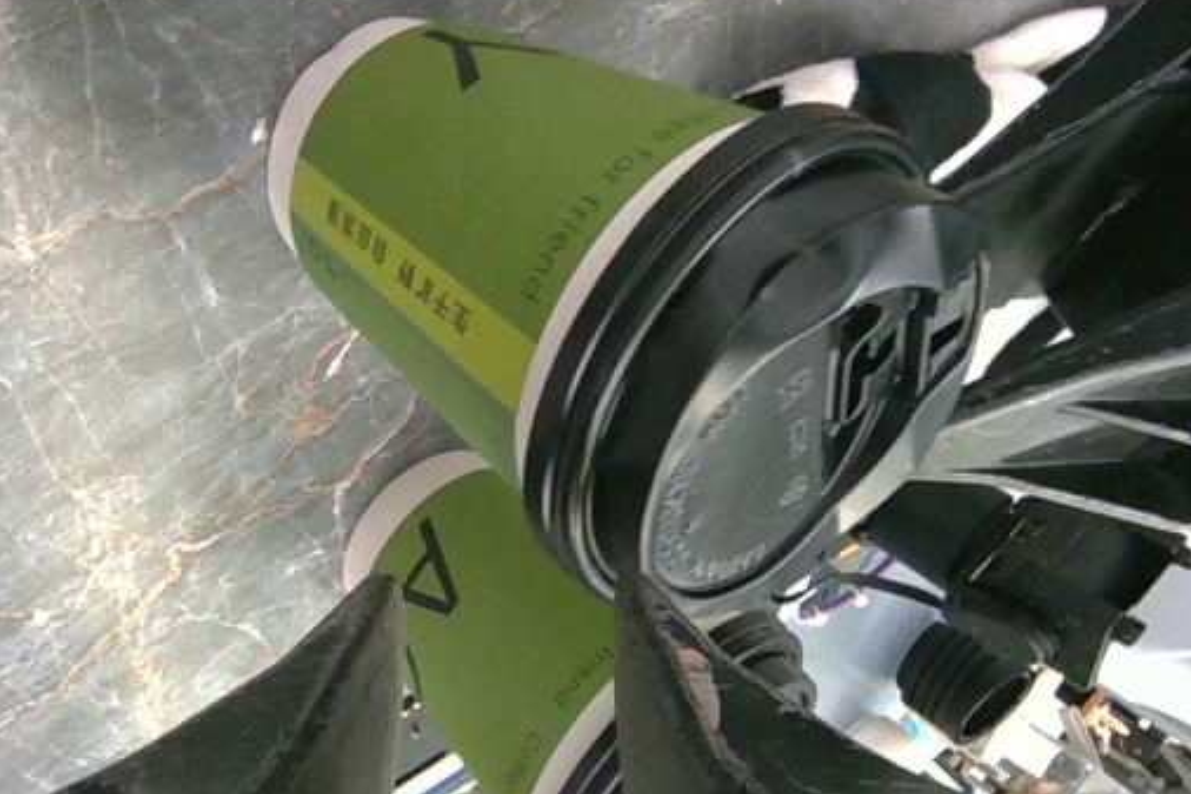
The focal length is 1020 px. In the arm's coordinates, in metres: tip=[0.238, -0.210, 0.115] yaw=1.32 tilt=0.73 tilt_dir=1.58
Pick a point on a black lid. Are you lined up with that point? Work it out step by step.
Black lid: at (768, 349)
Where the gripper would land, going straight down: (165, 296)
Gap right in the picture ≈ 0.036 m
Gap up in the picture ≈ 0.031 m (measured in the arm's xy plane; from this camera angle, the point appears below the landing spot)
Picture right, in the arm's axes = (cos(yaw), sin(yaw)) = (cos(1.32), sin(1.32)) = (0.248, 0.969)
Picture up, in the arm's axes = (-sin(yaw), cos(yaw)) = (-0.969, 0.248)
Move = gap right × picture right + gap up × picture up = 0.036 × (0.248, 0.969) + 0.031 × (-0.969, 0.248) = (-0.021, 0.043) m
Goal = tip + move = (0.238, -0.210) + (-0.021, 0.043) = (0.217, -0.167) m
Distance to move = √((-0.021)² + 0.043²) = 0.048 m
Lined up (within 0.02 m)? 0.048 ≥ 0.02, so no
